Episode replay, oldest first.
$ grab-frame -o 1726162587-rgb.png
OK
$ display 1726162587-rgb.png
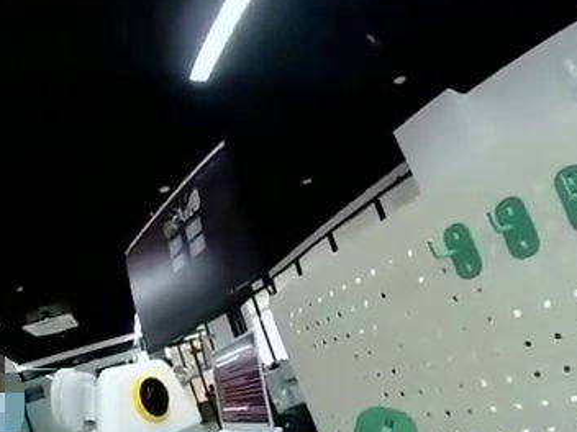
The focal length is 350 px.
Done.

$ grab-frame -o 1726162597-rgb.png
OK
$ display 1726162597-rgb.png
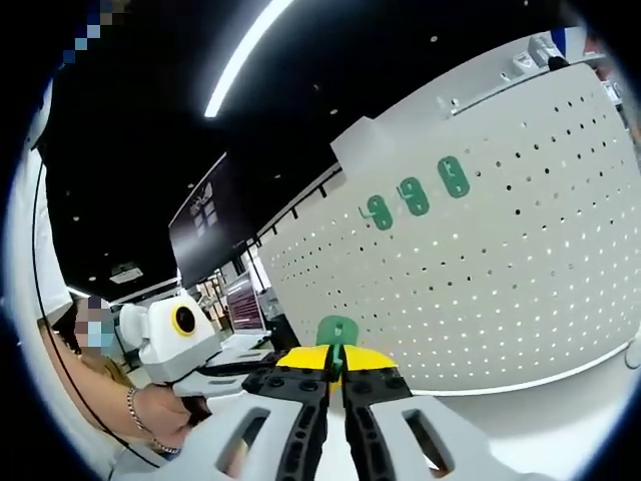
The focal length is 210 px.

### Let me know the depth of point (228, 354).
Measured from the camera, point (228, 354) is 6.3 inches away.

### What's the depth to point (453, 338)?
In camera coordinates, point (453, 338) has a depth of 9.0 inches.

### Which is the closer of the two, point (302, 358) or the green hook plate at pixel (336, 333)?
In this photo, of point (302, 358) and the green hook plate at pixel (336, 333), the one closer to the camera is point (302, 358).

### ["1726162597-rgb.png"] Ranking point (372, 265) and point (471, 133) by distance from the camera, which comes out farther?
For point (372, 265) versus point (471, 133), the deeper object is point (372, 265).

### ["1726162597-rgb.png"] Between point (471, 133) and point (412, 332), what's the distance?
From point (471, 133) to point (412, 332) it is 10.4 inches.

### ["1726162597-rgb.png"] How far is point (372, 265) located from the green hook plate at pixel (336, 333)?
distance from point (372, 265) to the green hook plate at pixel (336, 333) is roughly 7.1 inches

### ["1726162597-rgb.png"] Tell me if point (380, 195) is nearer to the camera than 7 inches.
No.

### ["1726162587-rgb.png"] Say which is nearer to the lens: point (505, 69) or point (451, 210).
Of point (505, 69) and point (451, 210), the one in front from the camera's view is point (451, 210).

